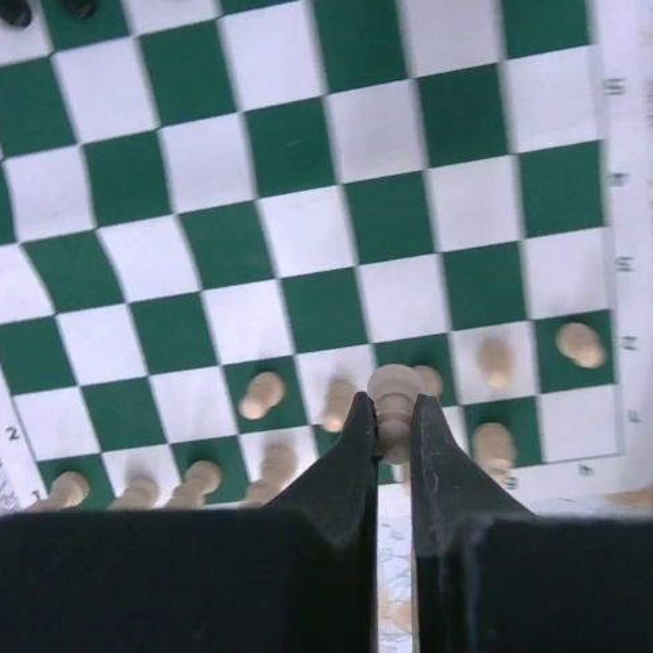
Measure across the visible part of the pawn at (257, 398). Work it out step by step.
Real size ≈ 2.5 cm
Opposite edges: (241, 415), (279, 376)
Size in pixels = √((279 - 241)² + (415 - 376)²) = 54 px
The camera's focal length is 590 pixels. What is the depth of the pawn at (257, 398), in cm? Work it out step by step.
Distance = focal length · real size / size in pixels = 590 · 2.5 / 54 = 27.3 cm
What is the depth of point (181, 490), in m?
0.292
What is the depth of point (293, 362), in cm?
28.0
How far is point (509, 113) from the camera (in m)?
0.243
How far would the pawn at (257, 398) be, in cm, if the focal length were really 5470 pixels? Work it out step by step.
Distance = focal length · real size / size in pixels = 5470 · 2.5 / 54 = 253.2 cm
